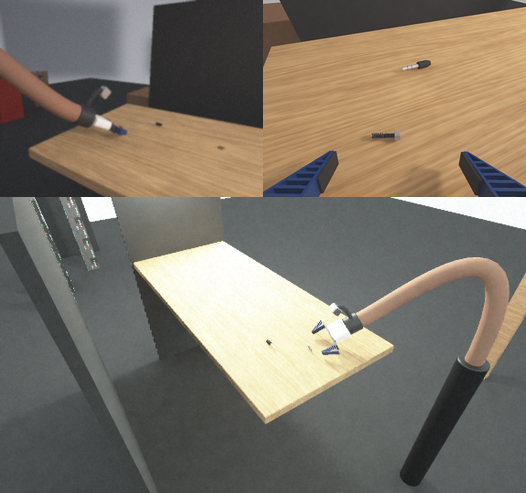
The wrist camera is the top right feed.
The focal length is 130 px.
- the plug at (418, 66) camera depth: 0.219m
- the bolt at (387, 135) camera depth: 0.136m
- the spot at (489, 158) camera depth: 0.127m
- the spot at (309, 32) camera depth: 0.552m
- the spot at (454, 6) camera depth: 0.735m
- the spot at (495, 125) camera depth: 0.152m
